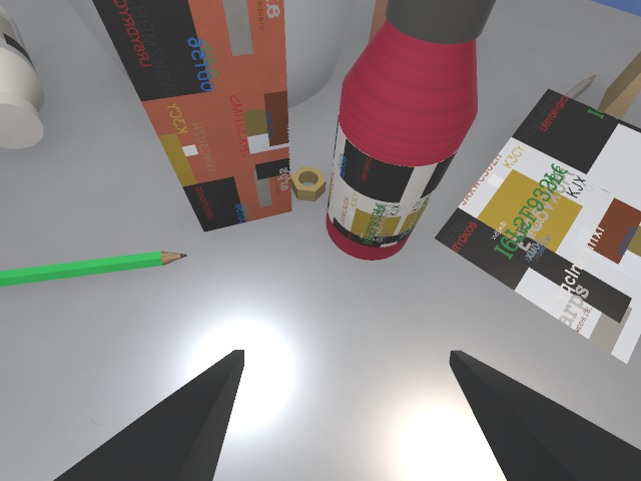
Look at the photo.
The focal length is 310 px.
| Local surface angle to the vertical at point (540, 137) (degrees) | 80 |
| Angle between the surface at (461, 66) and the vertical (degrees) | 27 |
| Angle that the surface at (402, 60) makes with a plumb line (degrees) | 27 |
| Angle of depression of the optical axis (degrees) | 58 |
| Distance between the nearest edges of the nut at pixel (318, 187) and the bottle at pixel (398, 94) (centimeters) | 0.9 |
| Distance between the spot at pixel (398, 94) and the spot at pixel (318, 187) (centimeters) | 9.6 |
